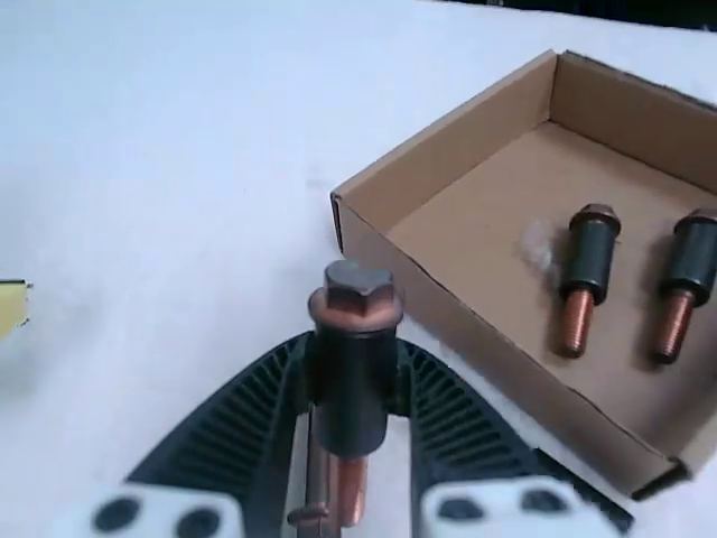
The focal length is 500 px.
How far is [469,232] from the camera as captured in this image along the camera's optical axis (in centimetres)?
26.4

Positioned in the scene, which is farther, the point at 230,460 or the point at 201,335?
the point at 201,335

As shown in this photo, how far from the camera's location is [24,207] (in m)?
0.297

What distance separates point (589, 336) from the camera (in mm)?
223

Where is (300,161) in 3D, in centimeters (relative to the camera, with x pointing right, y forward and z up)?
(-4.1, 30.5, 6.5)

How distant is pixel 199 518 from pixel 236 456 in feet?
0.051

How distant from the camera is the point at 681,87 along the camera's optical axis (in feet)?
1.051

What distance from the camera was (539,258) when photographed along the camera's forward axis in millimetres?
250

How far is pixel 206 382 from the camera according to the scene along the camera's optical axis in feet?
0.713

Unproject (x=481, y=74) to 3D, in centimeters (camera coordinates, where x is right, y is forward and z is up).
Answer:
(7.7, 34.7, 13.3)

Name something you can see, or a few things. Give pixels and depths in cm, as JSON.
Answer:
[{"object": "cardboard box", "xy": [471, 326], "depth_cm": 20.1}, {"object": "sleeved bolt", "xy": [352, 326], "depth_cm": 11.5}]

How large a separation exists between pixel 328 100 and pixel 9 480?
0.888 ft

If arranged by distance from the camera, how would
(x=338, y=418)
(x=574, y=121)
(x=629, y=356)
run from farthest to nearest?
(x=574, y=121)
(x=629, y=356)
(x=338, y=418)

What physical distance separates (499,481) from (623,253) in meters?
0.201

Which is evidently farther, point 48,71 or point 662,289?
point 48,71

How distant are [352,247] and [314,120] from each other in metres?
0.128

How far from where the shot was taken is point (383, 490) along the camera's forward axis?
189 mm

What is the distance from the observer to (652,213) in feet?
0.860
